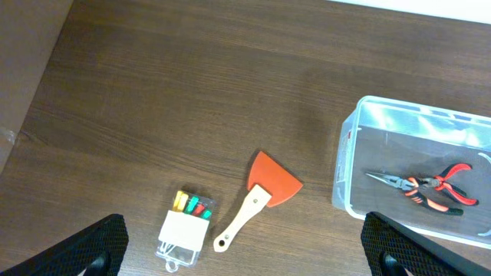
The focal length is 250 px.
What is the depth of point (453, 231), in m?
0.423
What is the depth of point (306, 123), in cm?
47.5
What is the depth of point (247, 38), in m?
0.523
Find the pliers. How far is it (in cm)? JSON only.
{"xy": [410, 185], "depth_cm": 43.7}
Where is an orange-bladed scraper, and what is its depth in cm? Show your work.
Position in the image: (273, 185)
Edges: (215, 250), (281, 168)
Size in pixels = √((281 − 215)² + (250 − 168)²) = 105 px
Actual size ≈ 17.8 cm
Depth = focal length × actual size ÷ size in pixels = 250 × 17.8 ÷ 105 = 42.4 cm
